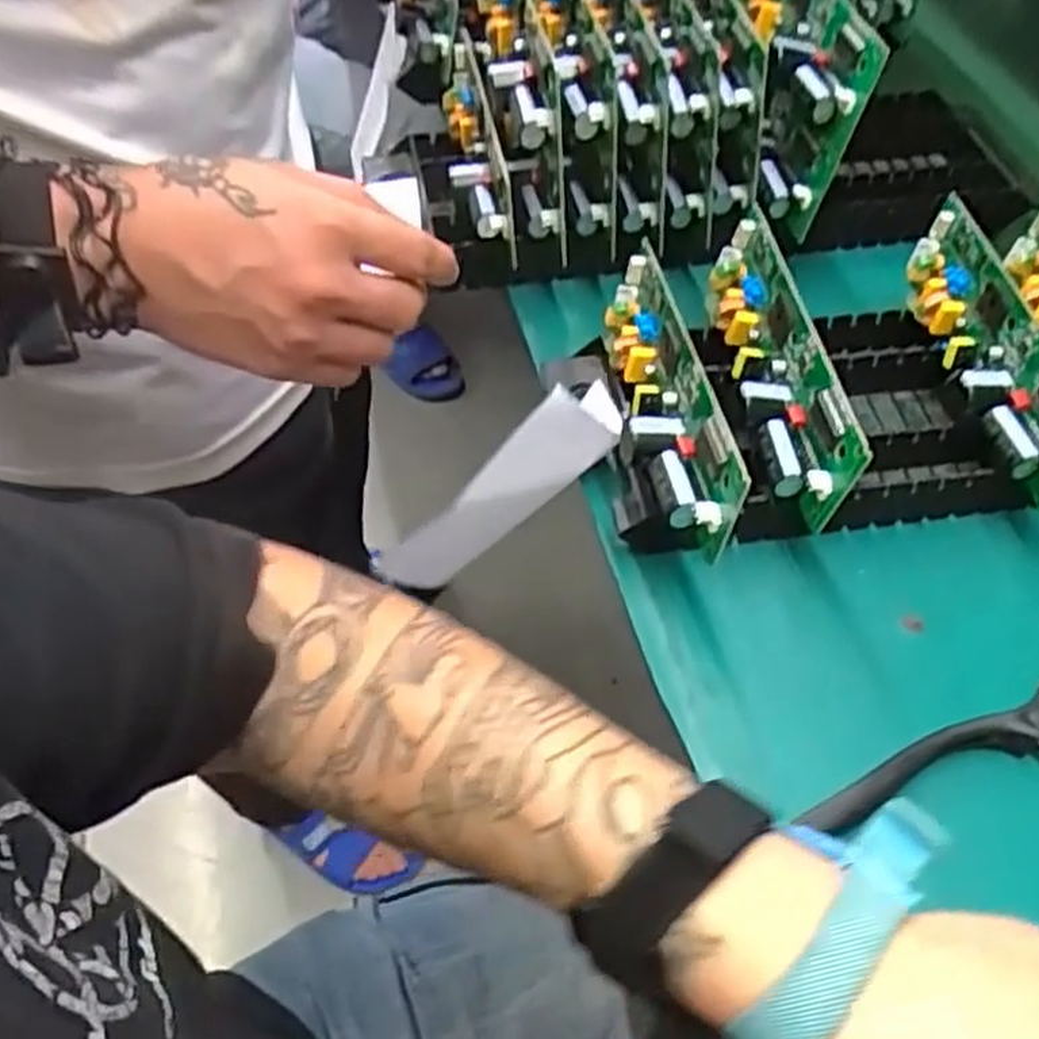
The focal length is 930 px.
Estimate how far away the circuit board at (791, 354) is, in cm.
48.6
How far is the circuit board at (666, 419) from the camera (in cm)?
46.3
